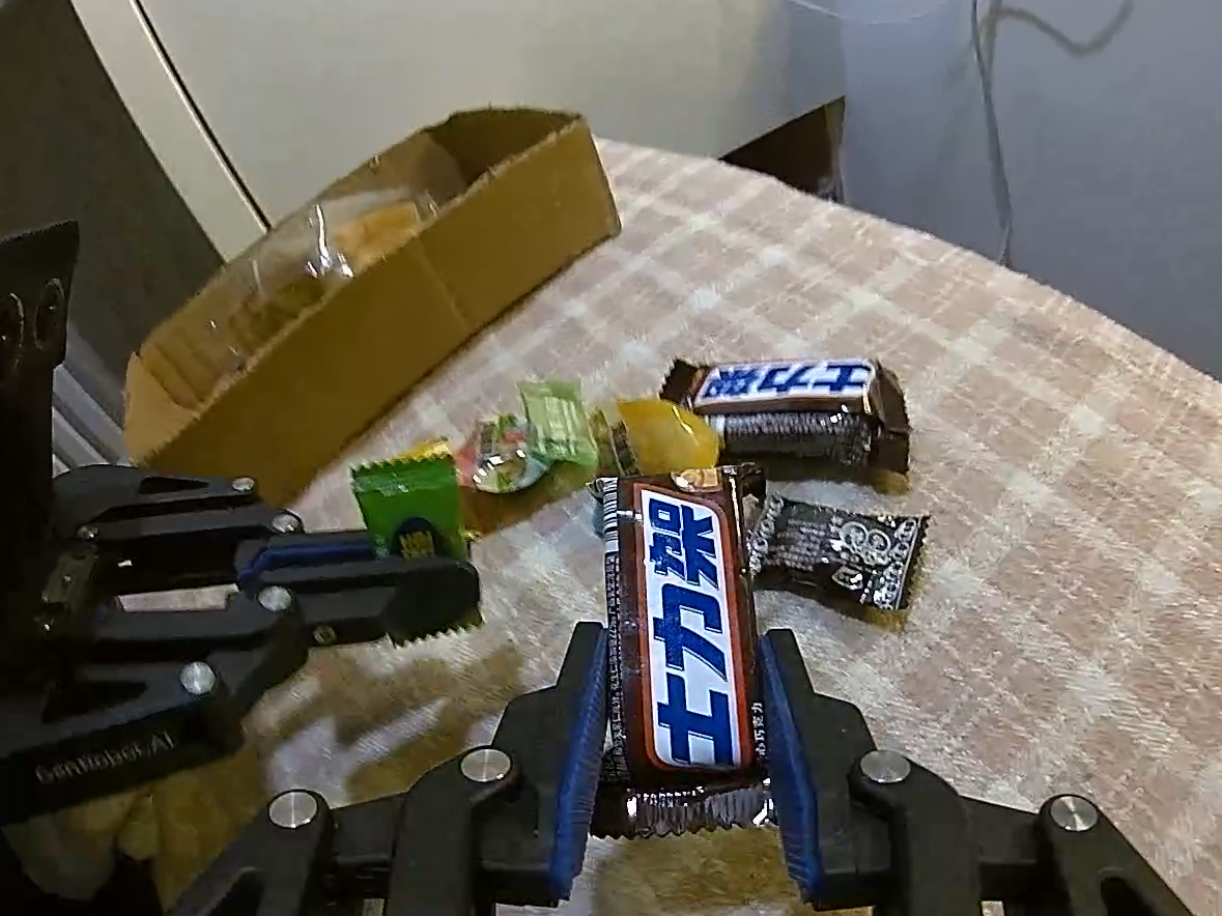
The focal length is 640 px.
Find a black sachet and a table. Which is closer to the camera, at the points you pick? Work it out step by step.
Black sachet: pixel (843, 554), depth ≈ 16.2 cm
Table: pixel (1137, 607), depth ≈ 13.8 cm
Compare the depths: 13.8 < 16.2
Closer to the camera: table
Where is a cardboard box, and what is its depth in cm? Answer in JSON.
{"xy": [424, 307], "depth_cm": 24.9}
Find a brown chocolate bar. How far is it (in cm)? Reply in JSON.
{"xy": [685, 632], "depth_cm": 11.2}
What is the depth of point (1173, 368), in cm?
17.8
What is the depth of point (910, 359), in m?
0.209
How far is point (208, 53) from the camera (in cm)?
27.2
